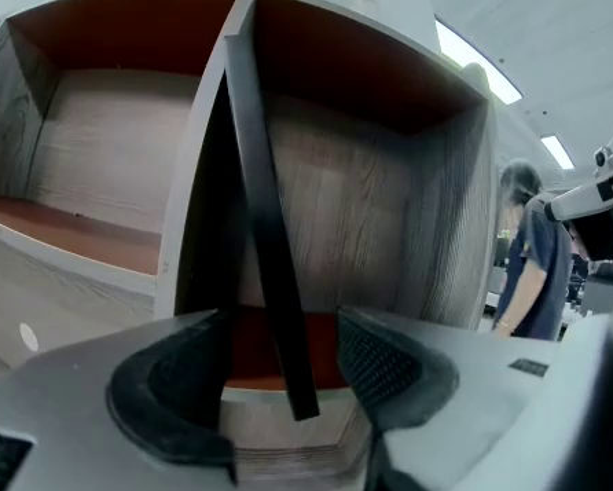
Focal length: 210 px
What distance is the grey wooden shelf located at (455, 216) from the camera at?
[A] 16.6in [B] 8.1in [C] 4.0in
B
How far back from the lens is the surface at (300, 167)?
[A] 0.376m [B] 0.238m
B
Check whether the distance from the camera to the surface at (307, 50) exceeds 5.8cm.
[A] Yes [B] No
A
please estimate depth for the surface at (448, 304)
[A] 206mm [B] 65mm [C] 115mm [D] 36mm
A
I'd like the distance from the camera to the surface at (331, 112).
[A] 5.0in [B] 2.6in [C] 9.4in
C
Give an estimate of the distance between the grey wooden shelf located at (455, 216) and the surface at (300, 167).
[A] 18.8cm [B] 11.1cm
A
